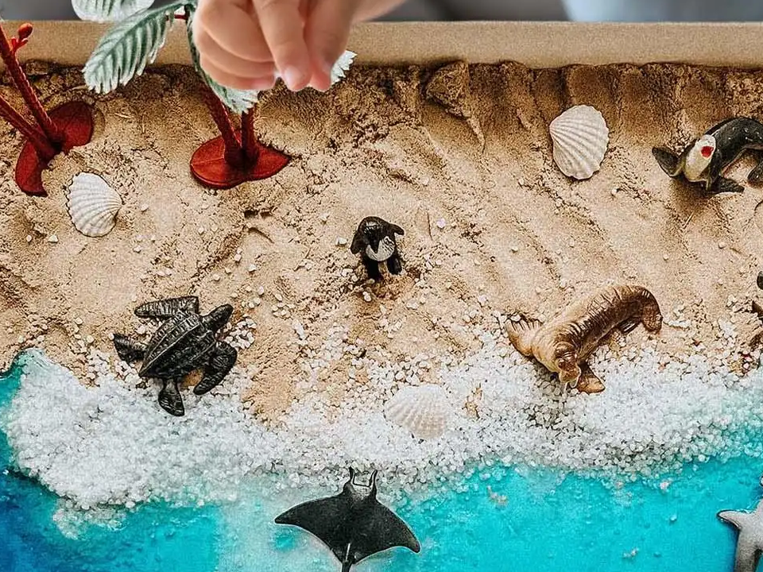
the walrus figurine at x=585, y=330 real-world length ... 5.2 centimeters
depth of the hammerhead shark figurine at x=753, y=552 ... 63.3 centimeters
